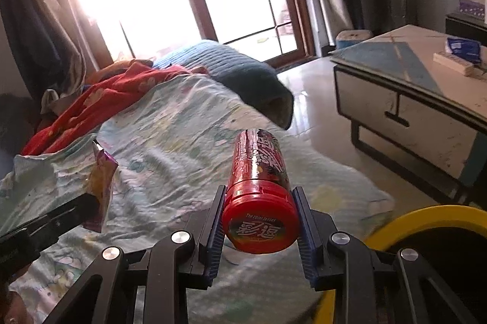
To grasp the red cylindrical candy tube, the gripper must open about 3.0 centimeters.
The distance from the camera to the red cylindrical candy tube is 10.4 centimeters.
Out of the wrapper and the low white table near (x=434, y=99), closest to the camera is the wrapper.
